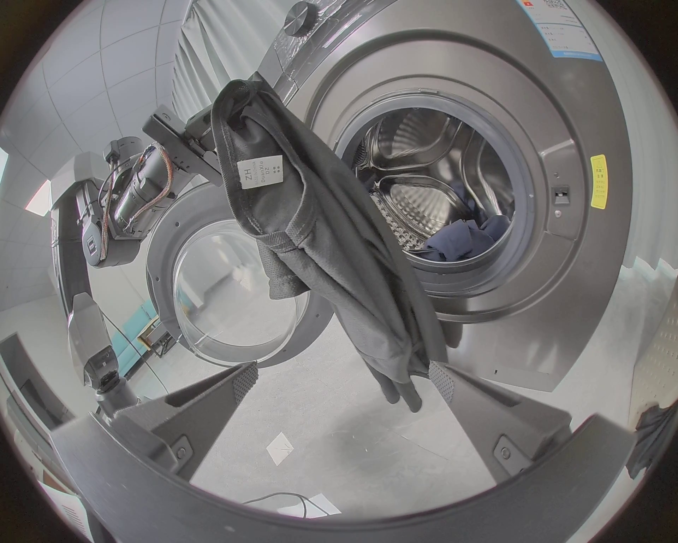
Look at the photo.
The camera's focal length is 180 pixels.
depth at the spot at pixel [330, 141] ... 26cm
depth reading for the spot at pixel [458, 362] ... 39cm
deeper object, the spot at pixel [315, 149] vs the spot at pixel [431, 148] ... the spot at pixel [431, 148]
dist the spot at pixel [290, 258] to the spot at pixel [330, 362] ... 67cm
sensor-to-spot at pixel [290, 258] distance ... 12cm
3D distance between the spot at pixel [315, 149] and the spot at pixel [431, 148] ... 43cm
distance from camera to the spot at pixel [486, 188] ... 35cm
